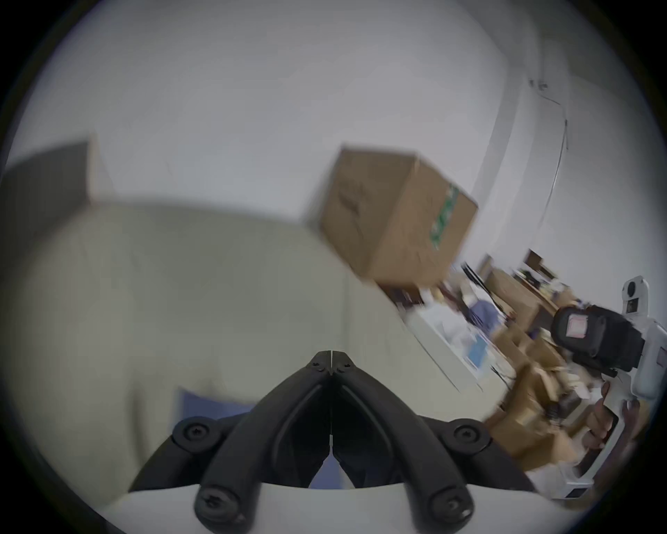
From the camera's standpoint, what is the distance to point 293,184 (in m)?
1.038

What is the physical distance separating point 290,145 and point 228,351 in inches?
39.71

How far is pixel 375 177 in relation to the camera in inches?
28.97

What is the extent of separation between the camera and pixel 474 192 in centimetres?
166.7

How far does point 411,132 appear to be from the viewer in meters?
1.099

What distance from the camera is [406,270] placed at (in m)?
0.810

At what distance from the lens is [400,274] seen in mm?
809

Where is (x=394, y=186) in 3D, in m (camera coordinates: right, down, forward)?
(0.212, -0.287, 0.638)

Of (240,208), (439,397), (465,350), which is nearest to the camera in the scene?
(439,397)

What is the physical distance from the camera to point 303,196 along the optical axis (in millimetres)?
1102

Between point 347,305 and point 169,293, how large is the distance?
503mm

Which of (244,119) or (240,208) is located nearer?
(244,119)

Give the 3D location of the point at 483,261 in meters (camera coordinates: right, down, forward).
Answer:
(1.987, -0.083, 2.130)

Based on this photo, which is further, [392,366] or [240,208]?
[240,208]

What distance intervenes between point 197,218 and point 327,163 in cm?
76.1

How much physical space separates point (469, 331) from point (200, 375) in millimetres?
687

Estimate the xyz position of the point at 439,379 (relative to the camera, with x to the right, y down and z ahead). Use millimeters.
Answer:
(276, 293, 415)

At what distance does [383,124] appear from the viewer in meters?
1.009

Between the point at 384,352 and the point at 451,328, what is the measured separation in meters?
0.232

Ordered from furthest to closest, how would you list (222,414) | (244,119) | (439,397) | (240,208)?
(240,208) > (244,119) > (439,397) > (222,414)

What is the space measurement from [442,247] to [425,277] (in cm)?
17.0

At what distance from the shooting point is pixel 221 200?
0.918 meters

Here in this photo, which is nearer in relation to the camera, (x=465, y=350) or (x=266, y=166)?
(x=465, y=350)
